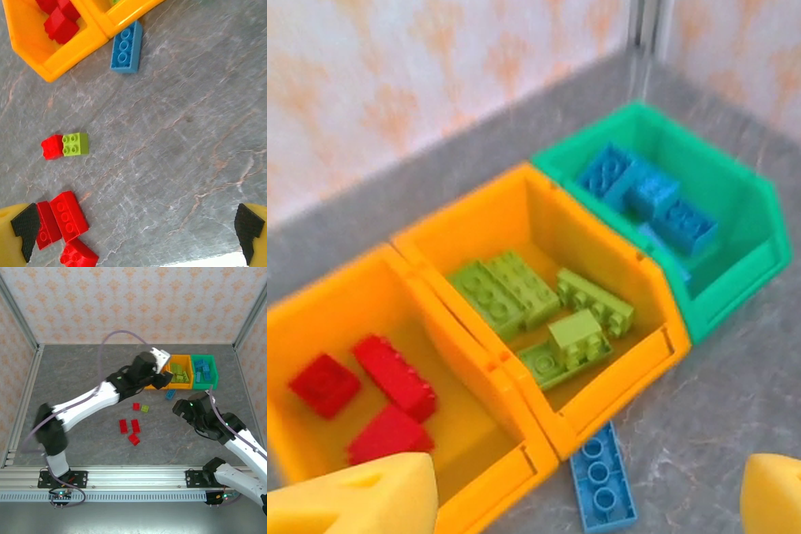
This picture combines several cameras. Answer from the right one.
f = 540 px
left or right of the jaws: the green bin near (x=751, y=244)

The green bin near (x=751, y=244)? right.

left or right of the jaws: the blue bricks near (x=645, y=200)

The blue bricks near (x=645, y=200)? right.

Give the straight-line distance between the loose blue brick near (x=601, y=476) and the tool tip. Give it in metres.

The loose blue brick near (x=601, y=476) is 0.256 metres away.

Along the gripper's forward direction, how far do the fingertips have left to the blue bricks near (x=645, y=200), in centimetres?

Approximately 35.8 centimetres.

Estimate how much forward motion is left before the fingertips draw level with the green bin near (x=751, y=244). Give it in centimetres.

Around 33.8 centimetres to go.

